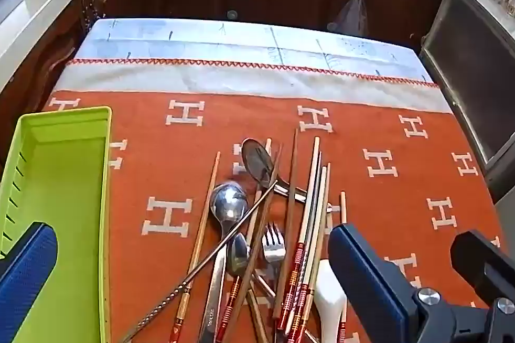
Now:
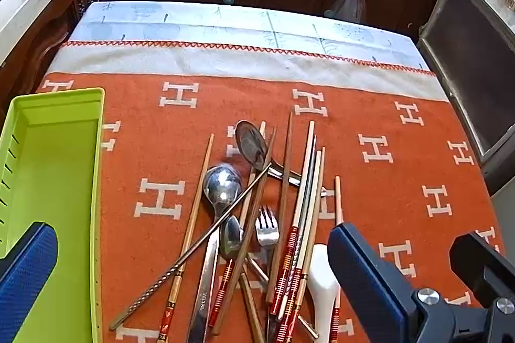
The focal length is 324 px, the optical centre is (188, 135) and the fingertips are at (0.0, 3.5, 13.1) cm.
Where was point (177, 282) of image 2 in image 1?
[185, 299]
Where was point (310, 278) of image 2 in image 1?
[317, 293]
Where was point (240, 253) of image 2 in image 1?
[248, 269]
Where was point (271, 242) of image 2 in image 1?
[278, 258]
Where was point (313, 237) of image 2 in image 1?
[319, 253]
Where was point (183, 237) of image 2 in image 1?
[191, 255]
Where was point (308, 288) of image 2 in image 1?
[315, 304]
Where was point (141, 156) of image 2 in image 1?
[149, 174]
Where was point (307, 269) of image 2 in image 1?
[313, 285]
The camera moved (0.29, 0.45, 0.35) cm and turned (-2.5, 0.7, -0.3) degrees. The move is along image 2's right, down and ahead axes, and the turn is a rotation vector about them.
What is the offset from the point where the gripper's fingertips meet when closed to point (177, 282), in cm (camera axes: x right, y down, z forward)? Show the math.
Match in image 1: (185, 299)
Lens distortion: too large to triangulate
Depth by eye ≈ 26.9 cm
Right of the camera ≈ -1.0 cm
Down from the camera ≈ 13.1 cm
From the fingertips = (right, down, depth) - fingertips = (-1.0, 13.1, 26.9) - (0.0, 3.5, 13.1) = (-1.0, 9.6, 13.8) cm
Between the fingers? no
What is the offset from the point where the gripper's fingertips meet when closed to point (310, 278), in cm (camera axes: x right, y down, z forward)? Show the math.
Match in image 1: (317, 293)
Lens distortion: too large to triangulate
Depth by eye ≈ 26.0 cm
Right of the camera ≈ 11.2 cm
Down from the camera ≈ 13.0 cm
From the fingertips = (right, down, depth) - fingertips = (11.2, 13.0, 26.0) - (0.0, 3.5, 13.1) = (11.2, 9.5, 12.9) cm
Between the fingers? no
